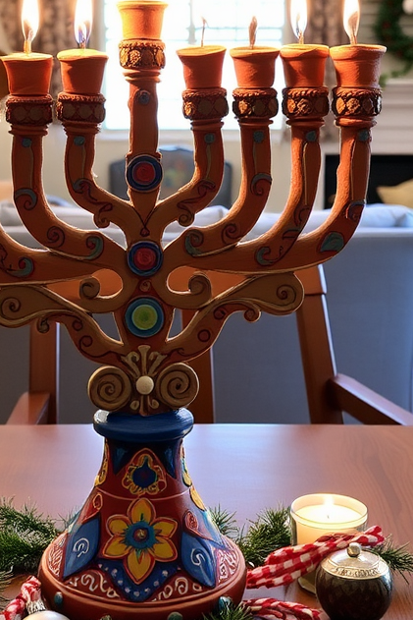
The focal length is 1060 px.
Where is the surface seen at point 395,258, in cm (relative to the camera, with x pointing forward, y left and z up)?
(304, -54, 15)

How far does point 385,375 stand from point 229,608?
2.24m

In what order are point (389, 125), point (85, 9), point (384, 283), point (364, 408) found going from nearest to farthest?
point (85, 9) < point (364, 408) < point (384, 283) < point (389, 125)

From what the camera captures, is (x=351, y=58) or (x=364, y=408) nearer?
(x=351, y=58)

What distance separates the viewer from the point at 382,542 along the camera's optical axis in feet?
3.58

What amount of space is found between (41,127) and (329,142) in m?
6.02

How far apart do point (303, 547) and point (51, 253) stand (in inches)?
14.8

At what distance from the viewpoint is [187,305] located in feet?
3.24

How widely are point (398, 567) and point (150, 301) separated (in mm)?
397

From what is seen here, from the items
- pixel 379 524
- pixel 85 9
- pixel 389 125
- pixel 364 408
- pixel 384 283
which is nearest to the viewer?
pixel 85 9

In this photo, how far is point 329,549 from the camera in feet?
3.47

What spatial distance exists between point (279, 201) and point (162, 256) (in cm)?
479

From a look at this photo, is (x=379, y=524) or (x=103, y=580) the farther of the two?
(x=379, y=524)

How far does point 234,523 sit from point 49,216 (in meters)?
0.46

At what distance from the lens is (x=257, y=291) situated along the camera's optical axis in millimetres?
999

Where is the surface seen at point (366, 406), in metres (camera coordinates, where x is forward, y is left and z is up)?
(1.77, -0.26, -0.15)

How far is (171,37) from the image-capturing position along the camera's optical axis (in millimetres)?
6860

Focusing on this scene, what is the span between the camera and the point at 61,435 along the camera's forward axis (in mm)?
1532

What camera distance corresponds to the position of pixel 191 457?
1450 mm

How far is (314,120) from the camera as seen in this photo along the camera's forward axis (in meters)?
0.96

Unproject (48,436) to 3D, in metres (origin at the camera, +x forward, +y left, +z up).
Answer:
(1.53, 0.23, -0.18)

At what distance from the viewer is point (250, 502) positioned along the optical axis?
1298 millimetres
